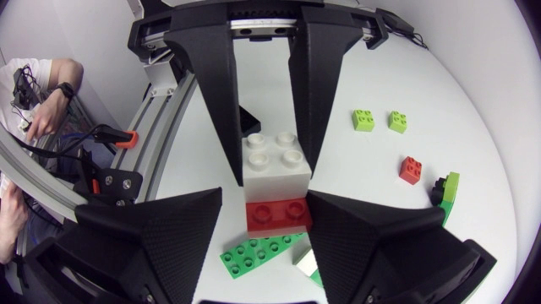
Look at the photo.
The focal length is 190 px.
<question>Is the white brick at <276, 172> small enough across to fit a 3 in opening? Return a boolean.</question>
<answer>True</answer>
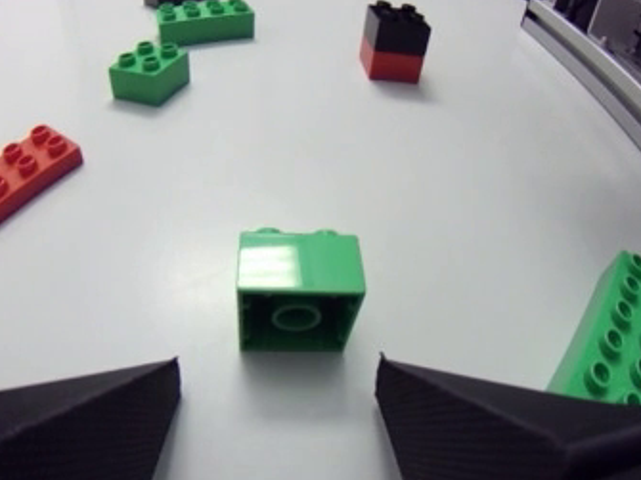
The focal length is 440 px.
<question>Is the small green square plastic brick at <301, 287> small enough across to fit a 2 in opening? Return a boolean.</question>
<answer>True</answer>
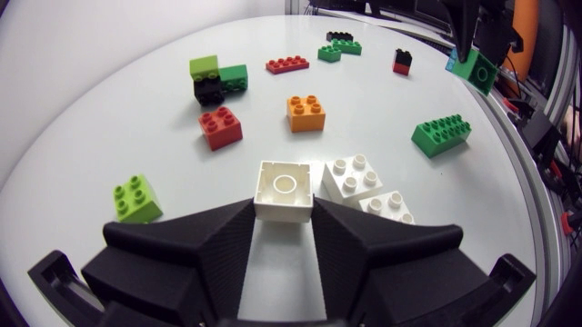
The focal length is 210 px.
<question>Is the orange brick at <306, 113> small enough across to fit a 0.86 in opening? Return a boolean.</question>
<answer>False</answer>
